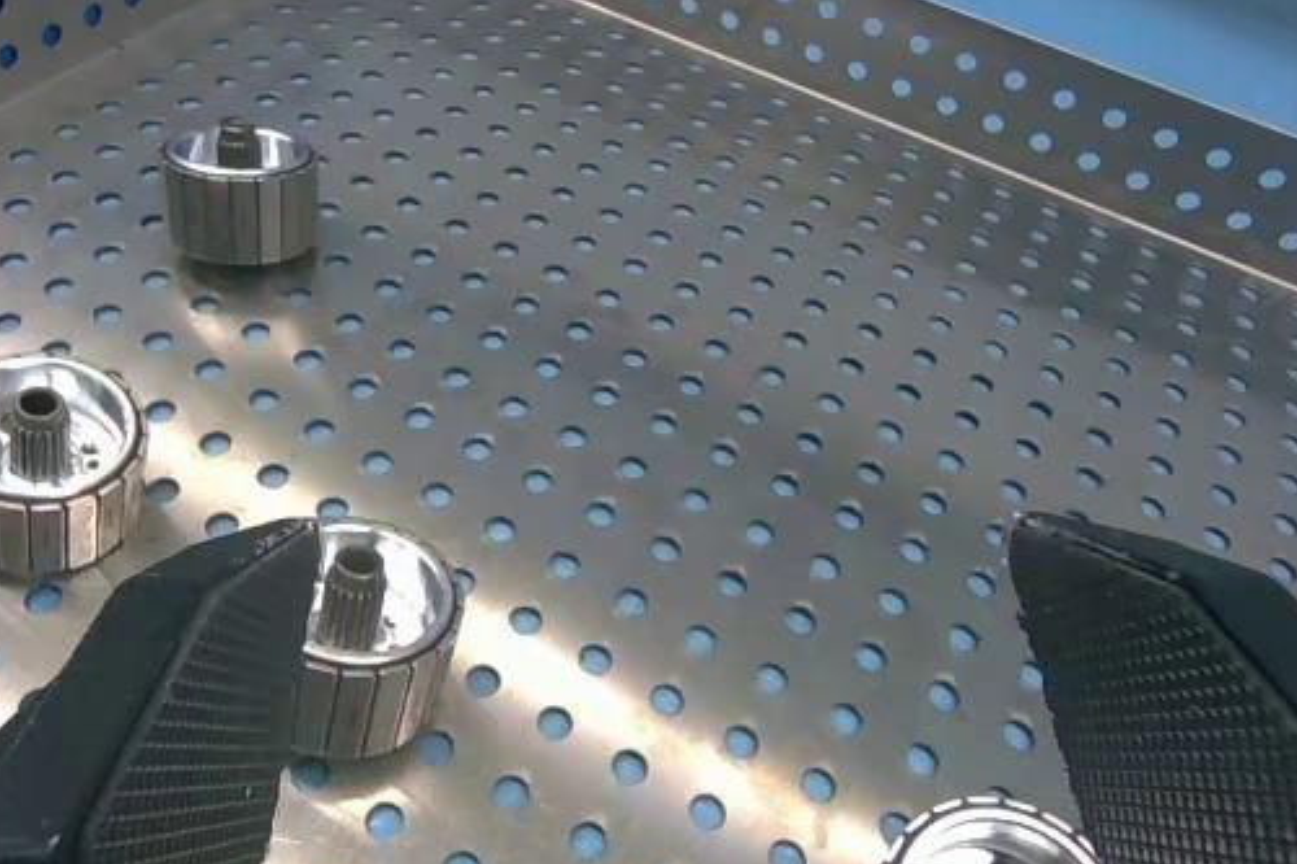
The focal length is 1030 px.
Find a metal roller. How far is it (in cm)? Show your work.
Position in the image: (32, 439)
Endpoints: (35, 356), (35, 574)
Apparent span = 574 - 356 = 218 px
Physical span ≈ 4.7 cm
Distance = focal length · physical span / apparent span = 1030 · 4.7 / 218 = 22.2 cm
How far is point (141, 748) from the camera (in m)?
0.064
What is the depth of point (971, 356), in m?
0.302
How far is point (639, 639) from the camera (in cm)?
22.6
